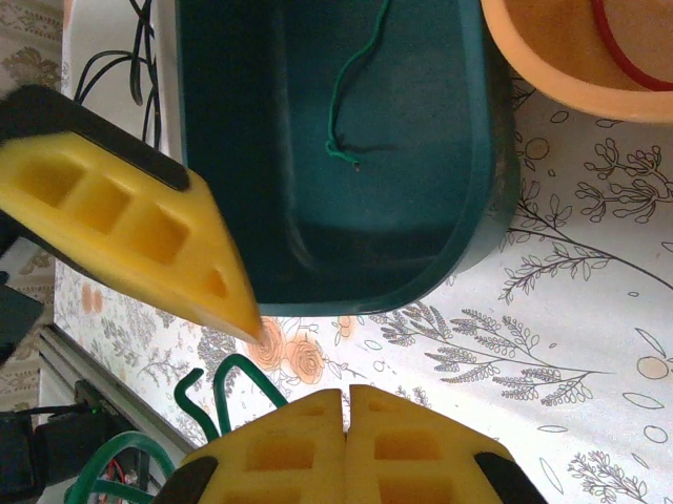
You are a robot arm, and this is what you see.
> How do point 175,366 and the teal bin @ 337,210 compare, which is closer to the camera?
The teal bin @ 337,210 is in front.
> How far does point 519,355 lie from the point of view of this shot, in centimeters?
The depth is 17 cm.
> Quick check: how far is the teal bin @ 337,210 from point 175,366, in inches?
approx 9 in
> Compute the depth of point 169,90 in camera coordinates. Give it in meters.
That's 0.23 m.
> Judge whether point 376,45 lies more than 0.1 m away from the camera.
Yes.
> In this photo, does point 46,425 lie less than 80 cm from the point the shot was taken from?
Yes.
